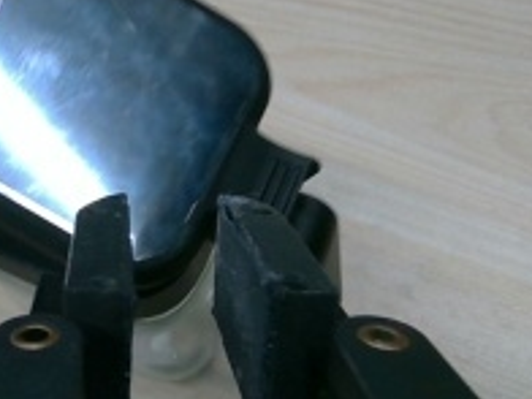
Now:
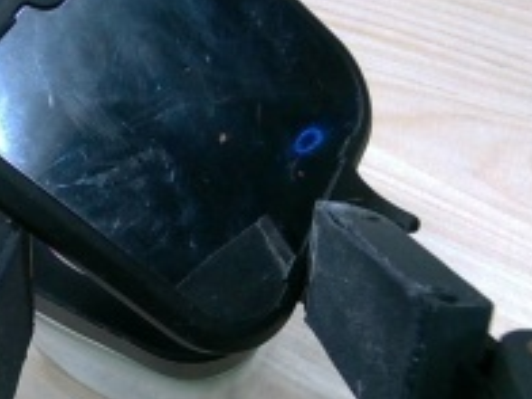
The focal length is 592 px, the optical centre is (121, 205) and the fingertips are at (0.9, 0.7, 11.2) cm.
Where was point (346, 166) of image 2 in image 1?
[244, 127]
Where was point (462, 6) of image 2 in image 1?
out of view
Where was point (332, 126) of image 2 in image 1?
[228, 93]
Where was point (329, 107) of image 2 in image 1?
[225, 78]
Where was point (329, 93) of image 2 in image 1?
[225, 67]
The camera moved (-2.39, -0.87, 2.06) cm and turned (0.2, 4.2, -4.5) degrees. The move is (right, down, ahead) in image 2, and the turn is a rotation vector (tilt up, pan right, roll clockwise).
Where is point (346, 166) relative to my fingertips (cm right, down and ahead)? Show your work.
Match in image 1: (244, 127)
Lens distortion: small
Without the rotation = (244, 127) rotated by (-0.2, -4.2, 4.5) degrees = (205, 138)
Disparity in x = 205 - 346 = -141 px
Pixels from centre = 205 - 121 = 84 px
Depth = (focal length * move right - pixels from centre * move ahead) / disparity = (592 * (-2.39) - 84 * 2.06) / (-141) = (-1414.88 - 173.04) / (-141) = -1587.92 / (-141) = 11.3 cm
Right of the camera = (x - centre x) * depth / focal length = (346 - 121) * 11.3 / 592 = 4.3 cm
Down from the camera = (y - centre y) * depth / focal length = (166 - 205) * 11.3 / 592 = -0.7 cm
From the fingertips = (right, down, depth) - fingertips = (4.3, -0.7, 11.3) - (0.9, 0.7, 11.2) = (3.4, -1.4, 0.1) cm
Would the fingertips close on that exact spot? maybe
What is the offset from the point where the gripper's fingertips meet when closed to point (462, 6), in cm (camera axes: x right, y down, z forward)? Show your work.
Match in image 1: out of view, so can't triangulate
Depth by eye: about 26.3 cm
Right of the camera: about 15.3 cm
Down from the camera: about -8.9 cm
From the fingertips = (right, down, depth) - fingertips = (15.3, -8.9, 26.3) - (0.9, 0.7, 11.2) = (14.4, -9.6, 15.1) cm
Would the fingertips close on that exact spot? no
